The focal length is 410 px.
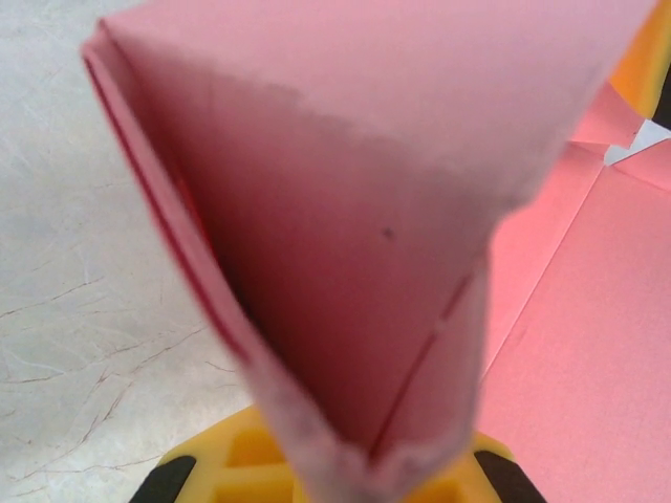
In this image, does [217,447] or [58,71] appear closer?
[217,447]

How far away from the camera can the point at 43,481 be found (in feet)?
0.42

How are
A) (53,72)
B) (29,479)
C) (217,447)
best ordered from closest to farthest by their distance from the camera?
(217,447) → (29,479) → (53,72)

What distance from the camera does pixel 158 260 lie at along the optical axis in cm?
15.0

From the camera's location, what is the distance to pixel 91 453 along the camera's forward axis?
0.434 feet

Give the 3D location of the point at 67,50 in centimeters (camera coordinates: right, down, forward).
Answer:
(-9.8, -7.6, 15.3)

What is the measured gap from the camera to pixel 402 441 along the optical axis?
0.07m

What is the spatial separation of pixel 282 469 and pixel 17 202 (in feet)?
0.45

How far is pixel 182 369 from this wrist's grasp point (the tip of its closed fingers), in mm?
76

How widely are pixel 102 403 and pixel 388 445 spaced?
4.33 inches

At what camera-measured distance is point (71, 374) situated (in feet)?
0.44

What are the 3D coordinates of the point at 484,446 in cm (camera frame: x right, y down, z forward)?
(2.4, 3.1, 6.4)

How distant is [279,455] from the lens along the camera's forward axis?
2.75 inches

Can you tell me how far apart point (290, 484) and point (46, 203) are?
0.14 m

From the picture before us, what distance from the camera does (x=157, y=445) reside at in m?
0.14

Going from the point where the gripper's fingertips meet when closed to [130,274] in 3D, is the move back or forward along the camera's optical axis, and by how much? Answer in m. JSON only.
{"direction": "forward", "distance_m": 0.054}

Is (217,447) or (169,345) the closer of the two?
(217,447)

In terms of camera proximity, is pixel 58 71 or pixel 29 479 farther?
pixel 58 71

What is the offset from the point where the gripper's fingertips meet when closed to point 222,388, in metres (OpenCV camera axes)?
(-0.040, 0.014, 0.057)

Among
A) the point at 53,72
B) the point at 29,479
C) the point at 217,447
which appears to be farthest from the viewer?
the point at 53,72

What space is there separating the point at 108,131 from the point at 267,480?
0.471ft

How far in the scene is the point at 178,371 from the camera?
146 millimetres

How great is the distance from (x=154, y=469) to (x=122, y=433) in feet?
0.31

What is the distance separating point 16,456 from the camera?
0.412 ft

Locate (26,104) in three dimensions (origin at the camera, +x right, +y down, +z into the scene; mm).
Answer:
(-108, -53, 145)

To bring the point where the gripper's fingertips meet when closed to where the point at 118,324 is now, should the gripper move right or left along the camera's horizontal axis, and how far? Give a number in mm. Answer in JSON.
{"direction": "left", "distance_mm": 74}
